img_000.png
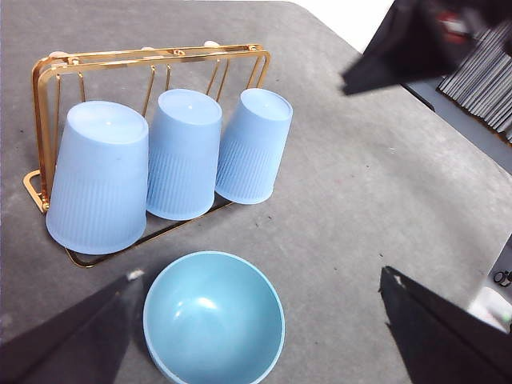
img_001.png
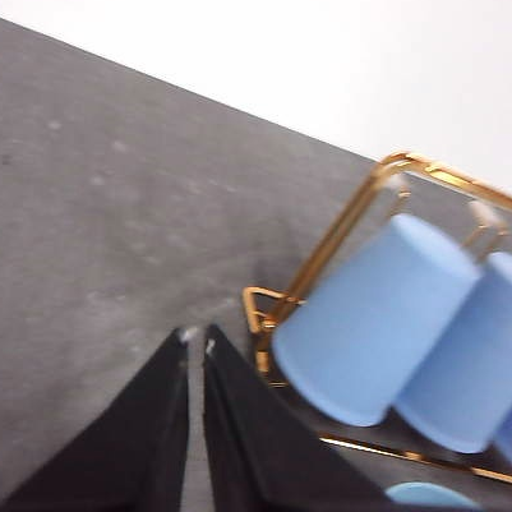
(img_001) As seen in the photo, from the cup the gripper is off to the left.
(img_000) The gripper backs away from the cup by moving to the right.
